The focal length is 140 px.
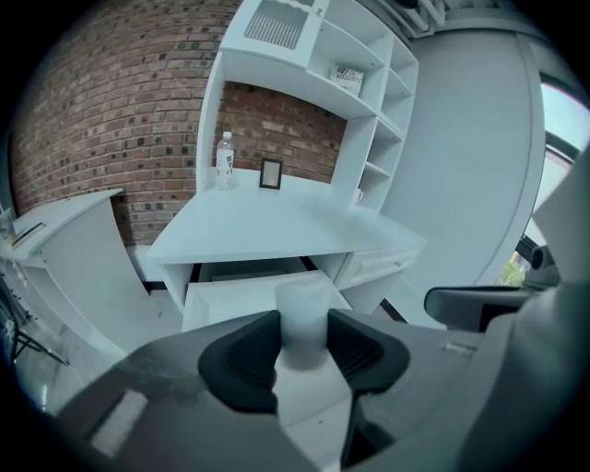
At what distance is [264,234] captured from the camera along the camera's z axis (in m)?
0.271

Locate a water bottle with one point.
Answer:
(225,158)

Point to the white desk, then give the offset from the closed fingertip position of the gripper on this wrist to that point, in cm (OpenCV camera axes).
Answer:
[268,221], offset (-7.9, -9.0, 22.1)

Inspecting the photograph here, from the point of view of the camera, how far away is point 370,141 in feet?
1.795

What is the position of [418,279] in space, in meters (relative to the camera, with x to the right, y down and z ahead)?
(0.873, 0.311, 0.795)

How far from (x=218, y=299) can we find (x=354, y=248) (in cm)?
34.2

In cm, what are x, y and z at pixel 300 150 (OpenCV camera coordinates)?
(1.7, -50.4, 73.5)

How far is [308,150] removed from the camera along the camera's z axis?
751mm

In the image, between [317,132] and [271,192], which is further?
[317,132]

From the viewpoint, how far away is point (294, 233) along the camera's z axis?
0.999ft

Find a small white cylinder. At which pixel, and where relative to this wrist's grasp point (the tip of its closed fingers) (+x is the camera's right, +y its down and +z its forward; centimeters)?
(301,313), offset (-0.5, 0.3, -1.7)

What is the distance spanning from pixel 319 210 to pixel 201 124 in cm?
49.4

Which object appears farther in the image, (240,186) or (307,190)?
(307,190)

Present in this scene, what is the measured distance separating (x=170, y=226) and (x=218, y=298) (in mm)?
189

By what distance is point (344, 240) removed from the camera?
0.336m

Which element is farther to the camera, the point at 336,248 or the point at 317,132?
the point at 317,132

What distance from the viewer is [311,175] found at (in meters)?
0.843

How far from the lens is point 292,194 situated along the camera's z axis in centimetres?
65.3

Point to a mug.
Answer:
(359, 195)

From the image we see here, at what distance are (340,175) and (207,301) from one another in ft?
2.734

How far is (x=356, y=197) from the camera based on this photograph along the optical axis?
0.766 metres
